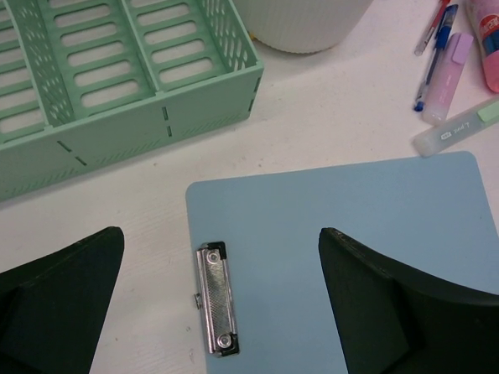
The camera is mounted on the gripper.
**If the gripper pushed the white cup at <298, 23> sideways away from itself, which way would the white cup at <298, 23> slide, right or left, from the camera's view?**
right

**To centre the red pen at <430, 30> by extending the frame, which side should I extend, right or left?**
right

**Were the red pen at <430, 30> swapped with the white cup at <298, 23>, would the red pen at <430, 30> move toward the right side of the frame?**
no

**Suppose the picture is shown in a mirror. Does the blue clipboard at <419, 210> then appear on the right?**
no

